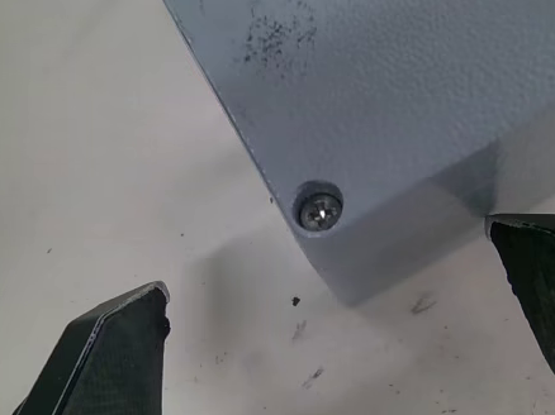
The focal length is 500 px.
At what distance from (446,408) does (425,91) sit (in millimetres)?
70

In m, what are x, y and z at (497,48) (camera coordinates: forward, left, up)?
(0.071, -0.032, 0.023)

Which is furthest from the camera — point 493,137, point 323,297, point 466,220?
point 323,297

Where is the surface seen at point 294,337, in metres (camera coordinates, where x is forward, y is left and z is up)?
(0.115, -0.004, -0.031)

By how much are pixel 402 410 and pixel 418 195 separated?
0.058 m

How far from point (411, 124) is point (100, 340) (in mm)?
57

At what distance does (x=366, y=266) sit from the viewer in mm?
86

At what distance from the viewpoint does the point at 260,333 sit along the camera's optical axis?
0.116 metres

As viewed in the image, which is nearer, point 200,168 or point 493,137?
point 493,137

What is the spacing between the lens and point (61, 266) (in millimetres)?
130

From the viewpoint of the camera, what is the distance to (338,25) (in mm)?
78

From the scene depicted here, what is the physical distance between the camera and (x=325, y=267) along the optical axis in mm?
78

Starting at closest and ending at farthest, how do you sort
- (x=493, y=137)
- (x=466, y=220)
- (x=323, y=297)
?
(x=493, y=137), (x=466, y=220), (x=323, y=297)

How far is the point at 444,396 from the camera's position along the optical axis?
0.104m

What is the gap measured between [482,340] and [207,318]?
0.209 feet

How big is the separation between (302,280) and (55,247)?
0.221 feet

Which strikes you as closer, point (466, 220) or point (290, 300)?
point (466, 220)

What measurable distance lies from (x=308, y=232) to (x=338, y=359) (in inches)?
2.15

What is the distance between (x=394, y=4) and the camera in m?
0.077

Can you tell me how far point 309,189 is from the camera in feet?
0.228

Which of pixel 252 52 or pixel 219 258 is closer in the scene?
pixel 252 52

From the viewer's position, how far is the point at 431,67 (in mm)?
72

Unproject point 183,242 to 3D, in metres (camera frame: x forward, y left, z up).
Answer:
(0.128, 0.024, -0.009)
